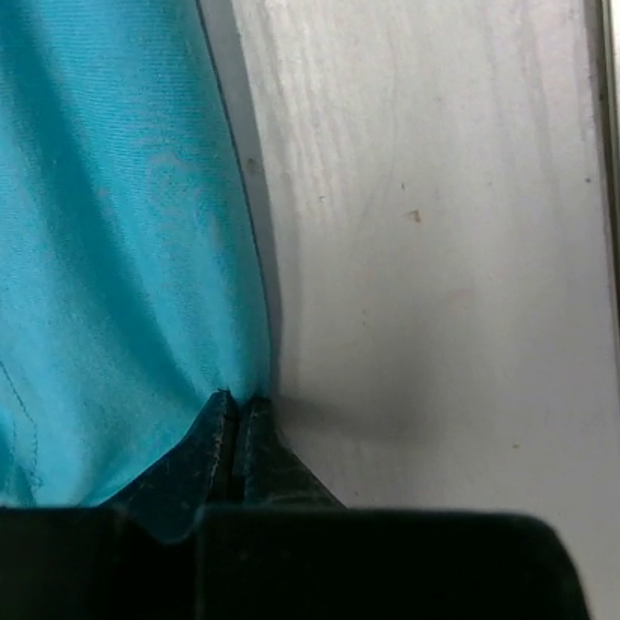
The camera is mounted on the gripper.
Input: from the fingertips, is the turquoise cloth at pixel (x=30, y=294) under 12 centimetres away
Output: Yes.
